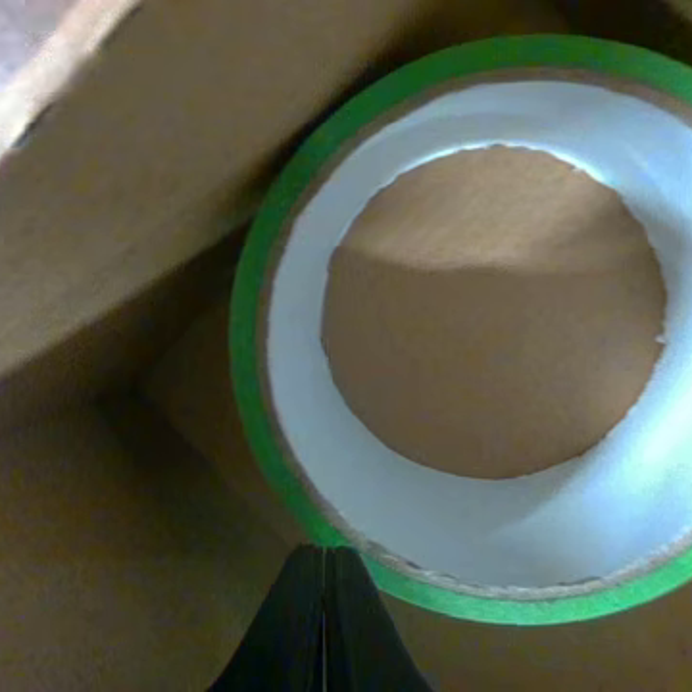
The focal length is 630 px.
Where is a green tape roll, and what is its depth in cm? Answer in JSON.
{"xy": [583, 60], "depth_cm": 9.4}
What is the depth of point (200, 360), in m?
0.152
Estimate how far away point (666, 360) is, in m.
0.135
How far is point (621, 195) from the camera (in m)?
0.133
